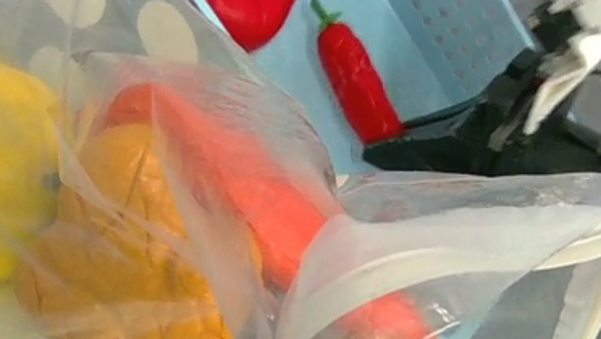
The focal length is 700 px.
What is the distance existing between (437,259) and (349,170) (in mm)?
377

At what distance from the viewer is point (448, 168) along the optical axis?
1.362ft

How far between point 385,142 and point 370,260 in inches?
13.76

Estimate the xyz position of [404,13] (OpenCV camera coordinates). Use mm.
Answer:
(77, -114, 532)

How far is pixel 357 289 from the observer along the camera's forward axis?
96 mm

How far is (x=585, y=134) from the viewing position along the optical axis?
0.364 meters

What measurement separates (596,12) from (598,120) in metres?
0.385

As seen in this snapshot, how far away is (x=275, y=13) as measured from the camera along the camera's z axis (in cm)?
40.3

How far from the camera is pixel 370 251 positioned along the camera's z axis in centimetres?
10.0

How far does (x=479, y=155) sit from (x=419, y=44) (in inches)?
6.89

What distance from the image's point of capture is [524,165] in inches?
14.05

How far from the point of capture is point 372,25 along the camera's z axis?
1.713 feet

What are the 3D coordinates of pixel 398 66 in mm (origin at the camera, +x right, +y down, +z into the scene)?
(72, -75, 527)

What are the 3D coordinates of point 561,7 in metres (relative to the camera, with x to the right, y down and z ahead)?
(0.113, -0.070, 0.312)

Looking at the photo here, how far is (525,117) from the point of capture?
1.148 feet

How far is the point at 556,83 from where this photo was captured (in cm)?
34.0
